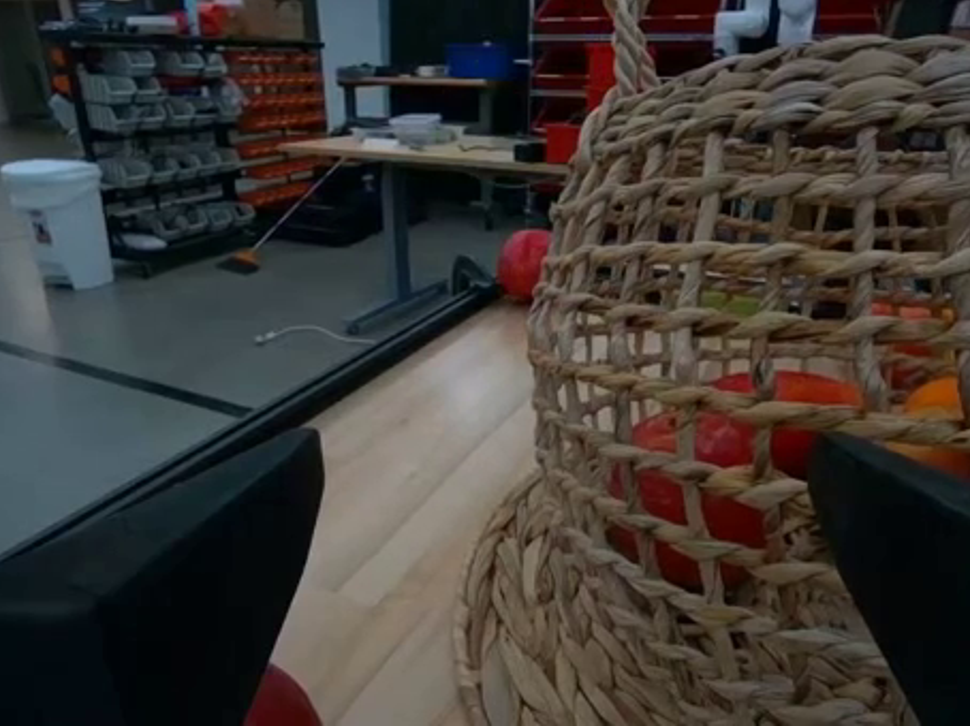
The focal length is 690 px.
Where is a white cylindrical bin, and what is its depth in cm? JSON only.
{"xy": [54, 184], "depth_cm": 285.1}
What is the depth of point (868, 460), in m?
0.095
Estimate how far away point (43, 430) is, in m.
2.007
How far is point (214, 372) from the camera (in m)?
2.371
